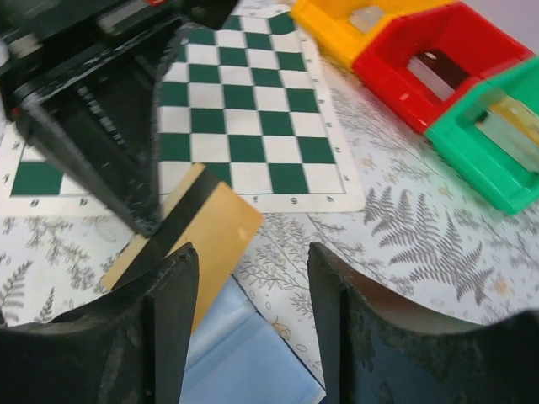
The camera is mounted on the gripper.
<question>Is the chessboard @ (249, 124) beyond where the jaws end up after a 14 in advance along their pointing direction?</question>
<answer>No</answer>
<question>Sideways move to line up with the chessboard @ (249, 124), please.</question>
<answer>Left: 0.2 in</answer>
